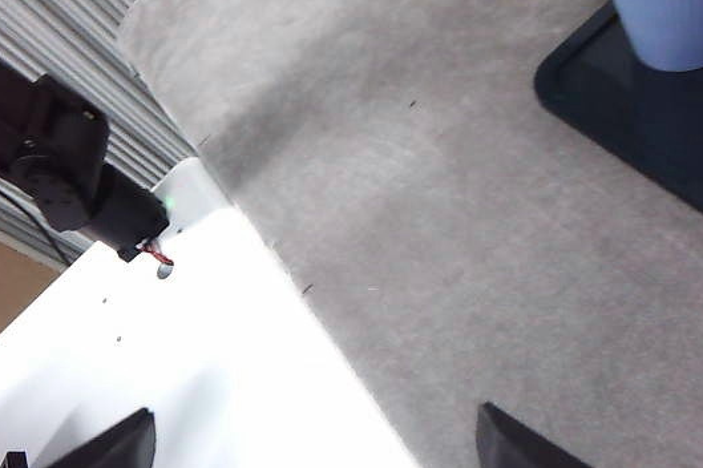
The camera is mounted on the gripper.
From the fingertips, the distance to the blue cup comes to twenty-nine centimetres.
